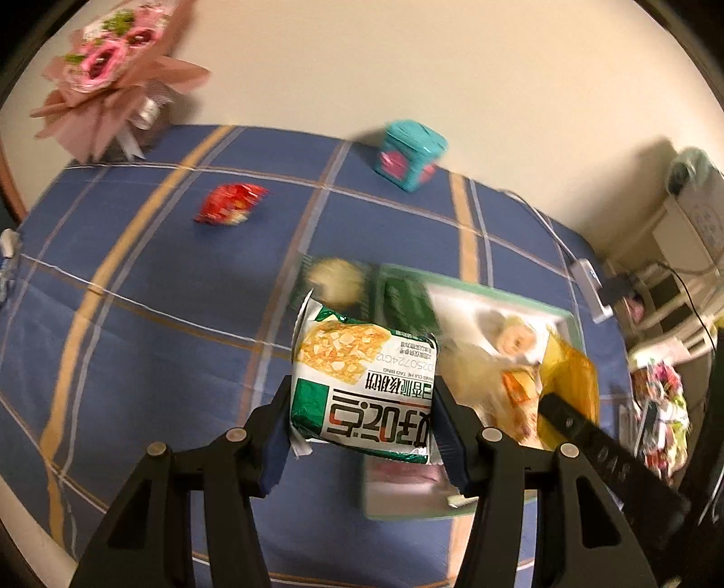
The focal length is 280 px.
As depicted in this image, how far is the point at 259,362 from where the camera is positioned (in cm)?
23.1

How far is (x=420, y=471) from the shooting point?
0.625 feet

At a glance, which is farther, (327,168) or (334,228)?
(327,168)

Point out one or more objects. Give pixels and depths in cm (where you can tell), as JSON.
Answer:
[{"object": "round yellowish snack", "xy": [335, 281], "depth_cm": 26.3}, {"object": "teal toy box", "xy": [410, 154], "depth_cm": 33.3}, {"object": "pink flower bouquet", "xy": [113, 77]}, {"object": "green-and-white snack packet", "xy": [364, 385], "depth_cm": 9.8}, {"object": "small red packet", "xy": [229, 211], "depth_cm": 26.6}, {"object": "teal-rimmed tray", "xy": [498, 296], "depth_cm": 30.3}]

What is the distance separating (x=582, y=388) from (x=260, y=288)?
287 millimetres

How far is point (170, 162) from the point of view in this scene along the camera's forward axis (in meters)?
0.325

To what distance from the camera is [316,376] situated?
0.097 meters

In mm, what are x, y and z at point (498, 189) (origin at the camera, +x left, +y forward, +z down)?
(-276, 467, -240)

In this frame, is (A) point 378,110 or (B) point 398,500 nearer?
(B) point 398,500

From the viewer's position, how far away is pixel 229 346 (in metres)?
0.231

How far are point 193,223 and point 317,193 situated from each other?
6.48 inches

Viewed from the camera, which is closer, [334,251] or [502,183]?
[334,251]

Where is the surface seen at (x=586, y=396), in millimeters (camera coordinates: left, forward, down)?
(-148, 131, 57)

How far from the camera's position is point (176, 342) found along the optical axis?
0.218m

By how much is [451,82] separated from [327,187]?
273 mm

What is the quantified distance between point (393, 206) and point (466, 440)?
1.121ft

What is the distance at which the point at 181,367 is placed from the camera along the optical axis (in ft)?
0.688

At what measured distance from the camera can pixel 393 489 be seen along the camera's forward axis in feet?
0.665
